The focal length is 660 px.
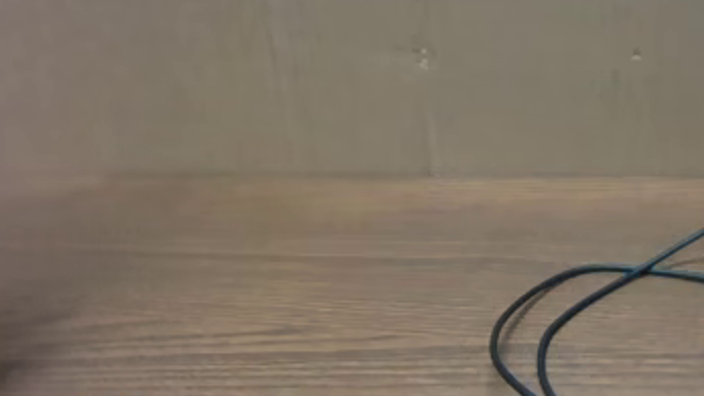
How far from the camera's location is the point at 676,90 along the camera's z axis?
542 mm

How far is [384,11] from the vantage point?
607mm

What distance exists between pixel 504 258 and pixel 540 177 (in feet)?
0.51

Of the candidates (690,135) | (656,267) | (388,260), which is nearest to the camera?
(656,267)

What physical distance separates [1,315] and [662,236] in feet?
1.66

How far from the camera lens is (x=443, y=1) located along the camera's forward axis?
23.03 inches

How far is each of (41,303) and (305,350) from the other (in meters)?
0.23

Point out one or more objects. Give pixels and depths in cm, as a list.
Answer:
- plain brown cardboard wall [625, 5]: 53.2 cm

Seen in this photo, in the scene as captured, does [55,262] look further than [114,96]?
No

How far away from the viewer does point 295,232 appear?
587 mm

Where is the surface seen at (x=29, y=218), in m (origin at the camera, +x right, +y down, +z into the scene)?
(-0.314, 0.020, 0.707)

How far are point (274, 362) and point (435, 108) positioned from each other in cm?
30.6

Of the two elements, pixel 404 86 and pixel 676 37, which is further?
pixel 404 86

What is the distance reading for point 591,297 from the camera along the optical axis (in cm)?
42.4

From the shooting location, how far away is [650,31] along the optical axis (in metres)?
0.53

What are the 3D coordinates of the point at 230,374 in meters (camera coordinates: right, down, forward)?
(-0.072, 0.108, 0.419)

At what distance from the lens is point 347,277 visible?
0.50 meters

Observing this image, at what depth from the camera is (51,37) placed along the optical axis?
74.3 centimetres
